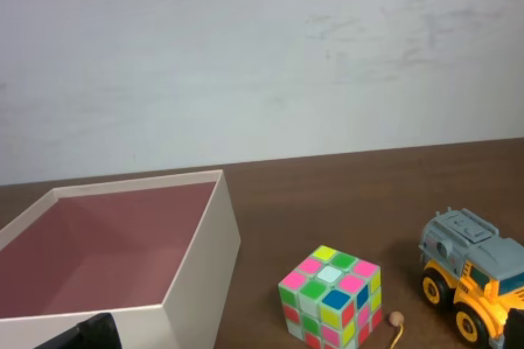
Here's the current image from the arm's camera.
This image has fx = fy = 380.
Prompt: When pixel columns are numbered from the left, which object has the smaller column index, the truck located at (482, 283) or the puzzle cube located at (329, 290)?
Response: the puzzle cube

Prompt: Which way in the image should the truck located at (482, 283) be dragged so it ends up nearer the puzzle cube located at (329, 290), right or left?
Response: left

